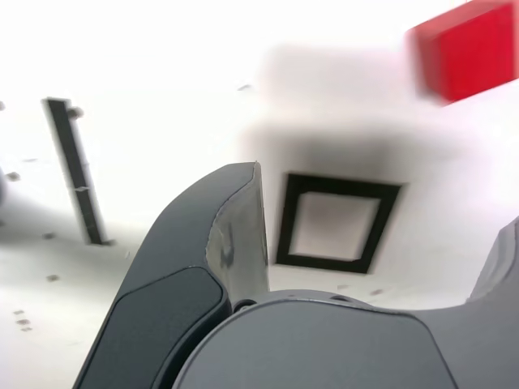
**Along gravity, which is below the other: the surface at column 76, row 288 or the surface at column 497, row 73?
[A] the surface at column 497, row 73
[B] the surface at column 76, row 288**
[B]

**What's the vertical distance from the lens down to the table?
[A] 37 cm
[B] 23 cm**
[B]

